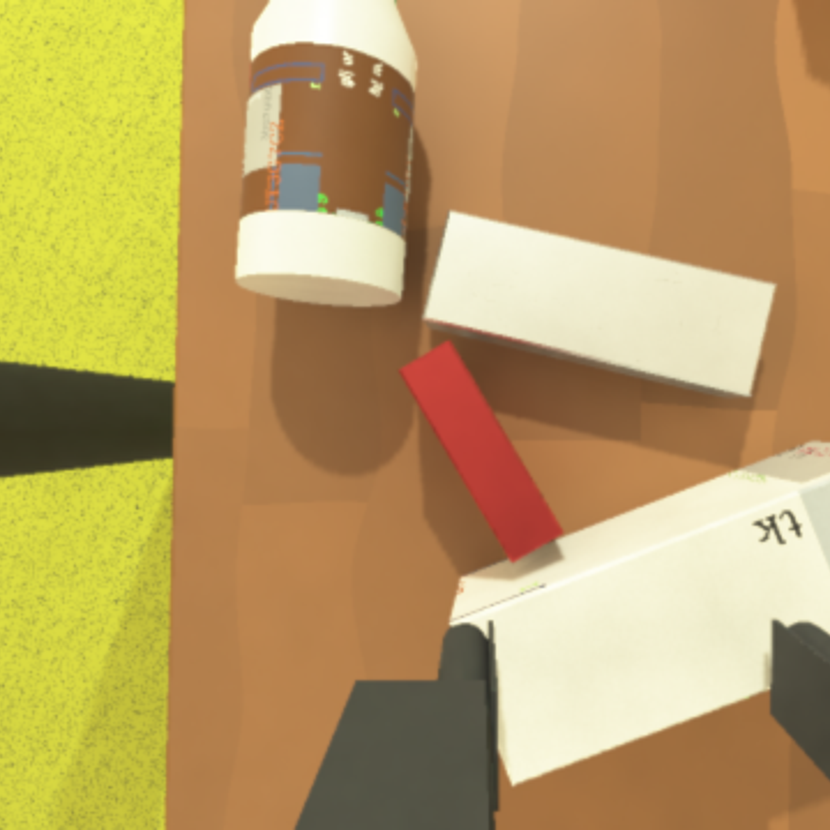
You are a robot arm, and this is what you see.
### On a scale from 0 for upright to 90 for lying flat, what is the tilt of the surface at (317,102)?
84 degrees

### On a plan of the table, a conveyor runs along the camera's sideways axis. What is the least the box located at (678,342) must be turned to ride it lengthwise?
13 degrees

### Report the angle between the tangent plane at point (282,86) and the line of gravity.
71 degrees

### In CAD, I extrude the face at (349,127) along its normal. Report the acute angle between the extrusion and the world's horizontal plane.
63 degrees

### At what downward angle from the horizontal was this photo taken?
83 degrees

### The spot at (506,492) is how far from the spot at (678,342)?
6 cm

